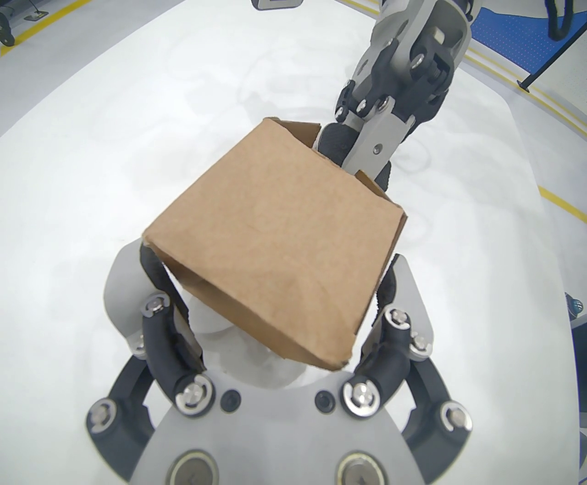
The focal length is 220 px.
The spot at pixel (163, 114) and the spot at pixel (507, 171): how much farther off is the second one? I need it in metres.
About 0.11 m.
In terms of distance to the camera, which is greater: the spot at pixel (335, 358) or the spot at pixel (506, 224)?
The spot at pixel (506, 224).
How far into the scene is the spot at pixel (43, 172), counting from the camera? I need it in metres.
About 0.15 m.
How far from the camera would you say the spot at pixel (432, 104) is? I need it in metres.
About 0.12 m.
Find the depth of the spot at pixel (74, 426). I need it in metres.
About 0.10 m.
